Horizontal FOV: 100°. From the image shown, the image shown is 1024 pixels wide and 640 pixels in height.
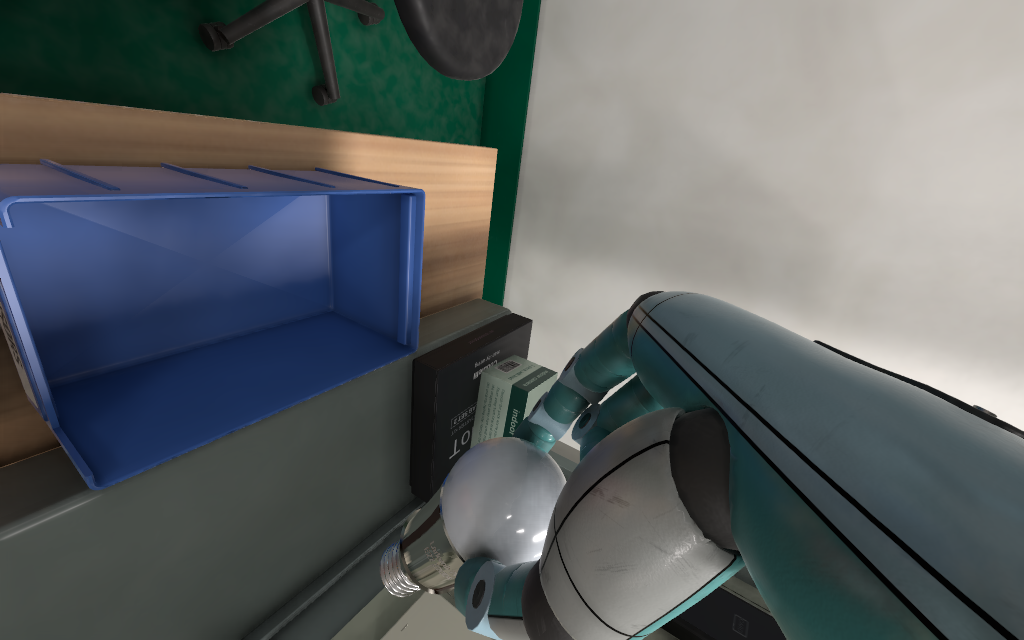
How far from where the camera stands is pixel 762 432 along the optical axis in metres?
0.070

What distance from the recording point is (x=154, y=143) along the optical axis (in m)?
0.295

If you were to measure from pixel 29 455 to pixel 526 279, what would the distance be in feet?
5.136

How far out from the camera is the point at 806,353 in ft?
0.263

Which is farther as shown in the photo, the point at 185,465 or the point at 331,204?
the point at 331,204

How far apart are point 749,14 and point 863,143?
18.25 inches

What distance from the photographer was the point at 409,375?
0.487 metres

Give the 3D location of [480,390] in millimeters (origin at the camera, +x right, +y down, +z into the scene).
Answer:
(-40, 89, 543)

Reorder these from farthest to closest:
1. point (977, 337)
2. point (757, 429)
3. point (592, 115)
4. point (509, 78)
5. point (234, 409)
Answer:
point (509, 78) → point (592, 115) → point (977, 337) → point (234, 409) → point (757, 429)

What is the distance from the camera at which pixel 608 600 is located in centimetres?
8.7

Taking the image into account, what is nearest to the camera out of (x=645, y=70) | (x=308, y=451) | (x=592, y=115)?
(x=308, y=451)

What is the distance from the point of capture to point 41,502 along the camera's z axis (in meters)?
0.253

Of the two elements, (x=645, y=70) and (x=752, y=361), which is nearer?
(x=752, y=361)

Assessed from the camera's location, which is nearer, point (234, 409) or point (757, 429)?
point (757, 429)

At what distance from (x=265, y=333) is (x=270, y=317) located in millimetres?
18

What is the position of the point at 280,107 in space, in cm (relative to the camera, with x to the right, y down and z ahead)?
(-57.3, -52.6, 105.9)

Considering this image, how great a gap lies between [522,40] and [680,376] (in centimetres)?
174.3

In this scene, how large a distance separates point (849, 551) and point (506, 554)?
13.3cm

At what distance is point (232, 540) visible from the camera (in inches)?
14.10

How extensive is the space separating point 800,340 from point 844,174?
140.5 centimetres

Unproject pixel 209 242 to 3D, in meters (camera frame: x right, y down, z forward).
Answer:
(-0.240, -0.061, 0.339)

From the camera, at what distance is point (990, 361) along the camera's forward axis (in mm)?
1088

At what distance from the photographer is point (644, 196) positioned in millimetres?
1443
